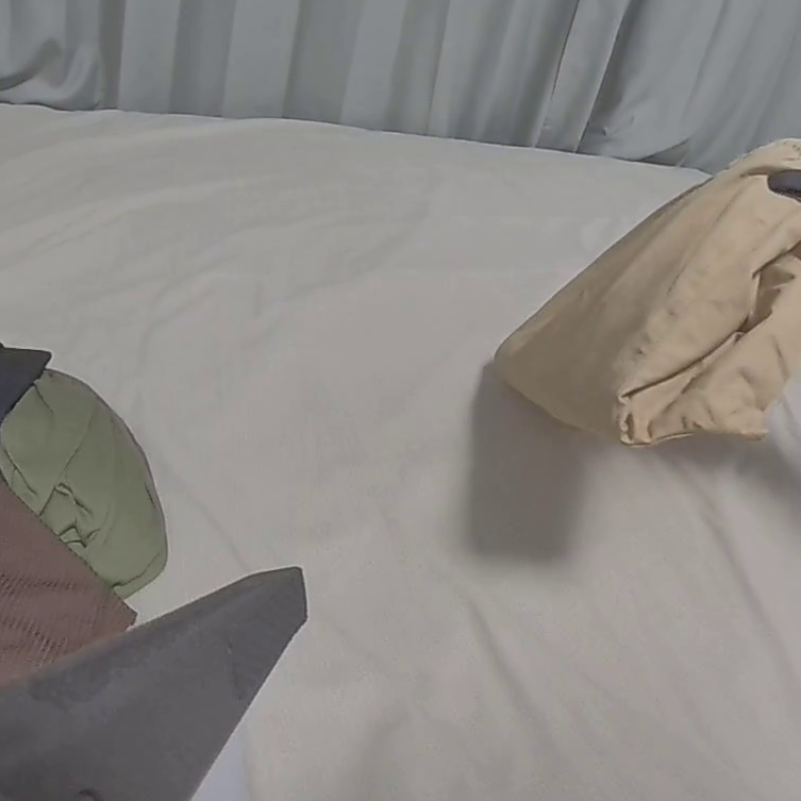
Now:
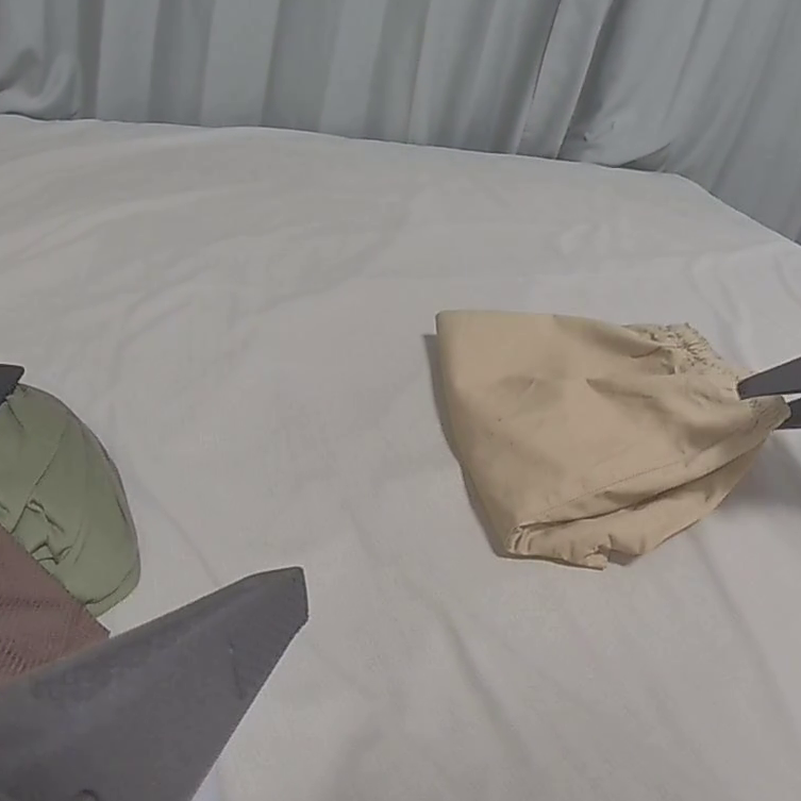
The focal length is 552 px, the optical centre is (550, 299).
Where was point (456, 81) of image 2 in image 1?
[477, 74]
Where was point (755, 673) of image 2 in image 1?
[775, 663]
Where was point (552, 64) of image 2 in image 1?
[573, 57]
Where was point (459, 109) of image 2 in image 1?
[479, 101]
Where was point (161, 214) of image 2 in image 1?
[185, 203]
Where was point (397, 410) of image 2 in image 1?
[422, 398]
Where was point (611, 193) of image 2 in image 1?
[631, 186]
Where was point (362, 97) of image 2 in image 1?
[383, 89]
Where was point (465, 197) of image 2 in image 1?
[486, 189]
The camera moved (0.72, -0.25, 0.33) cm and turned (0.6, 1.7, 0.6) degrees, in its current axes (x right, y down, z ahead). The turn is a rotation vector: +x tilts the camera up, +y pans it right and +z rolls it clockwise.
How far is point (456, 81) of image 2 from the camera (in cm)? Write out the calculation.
In image 1: (477, 74)
Lens distortion: too large to triangulate
Depth ≈ 125.8 cm
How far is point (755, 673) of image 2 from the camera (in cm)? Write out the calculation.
In image 1: (775, 663)
Lens distortion: too large to triangulate
Depth ≈ 28.9 cm
